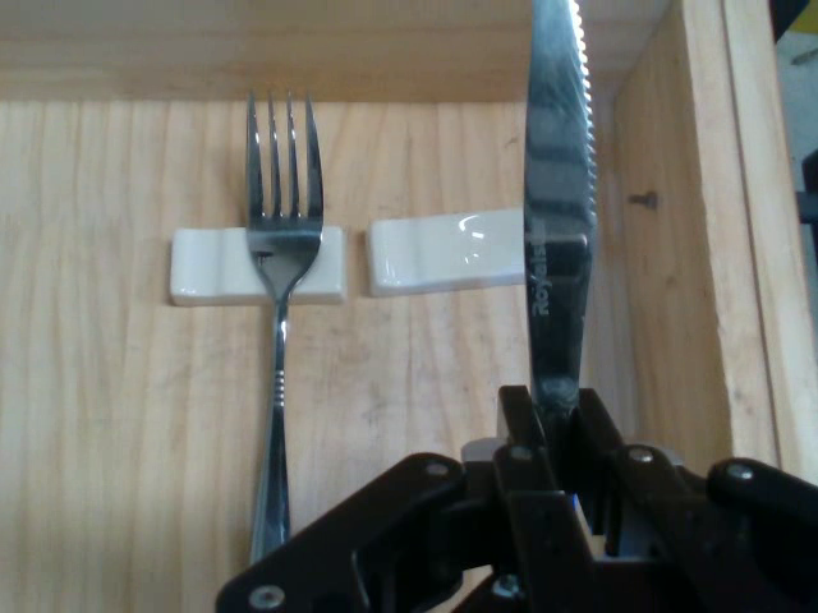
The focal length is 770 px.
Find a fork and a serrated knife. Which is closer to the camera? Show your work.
Fork: pixel (283, 332), depth ≈ 32.6 cm
Serrated knife: pixel (559, 217), depth ≈ 16.0 cm
Compare the depths: 16.0 < 32.6
Closer: serrated knife
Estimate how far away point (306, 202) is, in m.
0.346
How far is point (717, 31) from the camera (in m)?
0.294
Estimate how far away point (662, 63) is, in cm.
31.5
